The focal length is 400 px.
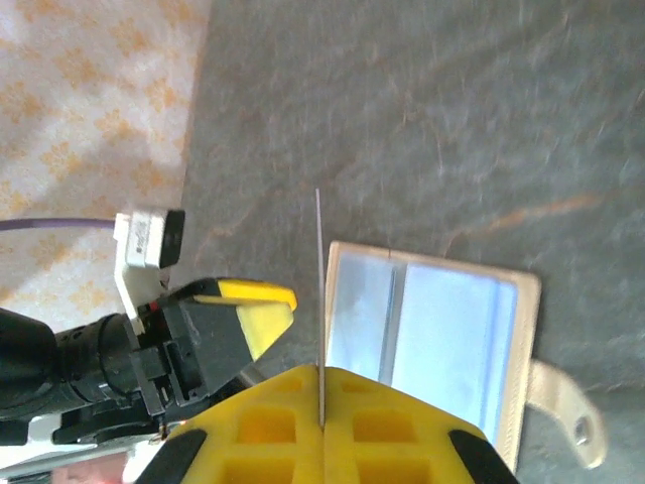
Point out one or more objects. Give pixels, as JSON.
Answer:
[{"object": "thin blue credit card", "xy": [319, 291]}]

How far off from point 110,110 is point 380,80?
509mm

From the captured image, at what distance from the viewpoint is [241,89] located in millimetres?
489

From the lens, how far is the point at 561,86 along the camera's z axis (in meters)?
0.197

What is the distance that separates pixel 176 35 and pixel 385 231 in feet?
1.927

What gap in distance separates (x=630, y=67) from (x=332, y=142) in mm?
209

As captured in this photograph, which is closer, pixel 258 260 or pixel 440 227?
pixel 440 227

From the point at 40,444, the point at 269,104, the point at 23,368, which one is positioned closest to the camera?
the point at 23,368

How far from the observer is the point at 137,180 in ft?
2.177

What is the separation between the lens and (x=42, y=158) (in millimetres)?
580

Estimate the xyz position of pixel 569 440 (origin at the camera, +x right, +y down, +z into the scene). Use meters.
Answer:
(0.112, 0.092, 0.179)

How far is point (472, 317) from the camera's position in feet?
0.703

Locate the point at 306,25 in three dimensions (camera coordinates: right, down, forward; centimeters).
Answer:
(-1.9, -21.0, 38.6)

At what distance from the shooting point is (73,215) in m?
0.615

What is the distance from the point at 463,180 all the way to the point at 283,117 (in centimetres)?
22.8

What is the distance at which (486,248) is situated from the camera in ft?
0.723

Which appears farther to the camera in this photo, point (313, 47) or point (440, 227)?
point (313, 47)

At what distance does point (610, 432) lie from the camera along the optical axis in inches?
6.62
